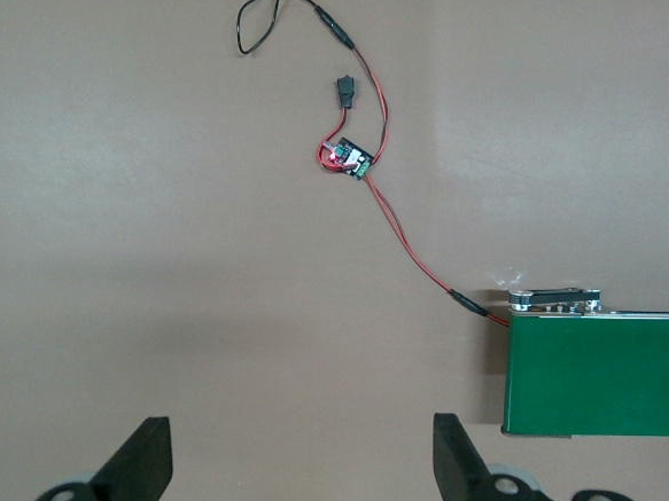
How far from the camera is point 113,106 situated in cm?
57.3

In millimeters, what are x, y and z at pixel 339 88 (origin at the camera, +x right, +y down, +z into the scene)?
(6, -202, 559)

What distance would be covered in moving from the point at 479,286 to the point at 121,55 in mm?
552

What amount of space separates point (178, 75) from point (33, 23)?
192 millimetres

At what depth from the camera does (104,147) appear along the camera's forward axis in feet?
1.898

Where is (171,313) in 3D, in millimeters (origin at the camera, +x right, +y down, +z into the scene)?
(-222, 86, 602)

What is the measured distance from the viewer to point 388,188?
1.904 feet

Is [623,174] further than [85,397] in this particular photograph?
No

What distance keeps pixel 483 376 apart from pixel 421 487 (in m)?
0.184

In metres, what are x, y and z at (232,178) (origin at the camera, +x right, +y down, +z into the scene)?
(-0.133, -0.094, 0.581)

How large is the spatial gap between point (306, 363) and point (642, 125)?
53.5 cm

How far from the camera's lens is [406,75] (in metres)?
0.564

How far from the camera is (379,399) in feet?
2.001

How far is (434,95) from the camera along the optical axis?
1.859ft

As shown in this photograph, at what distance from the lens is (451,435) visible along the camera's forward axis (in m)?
0.131

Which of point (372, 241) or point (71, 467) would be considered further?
point (71, 467)

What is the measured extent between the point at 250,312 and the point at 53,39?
0.431 metres

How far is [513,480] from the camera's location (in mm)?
106

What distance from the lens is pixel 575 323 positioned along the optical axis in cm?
52.5

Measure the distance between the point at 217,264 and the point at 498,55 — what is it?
0.450 metres
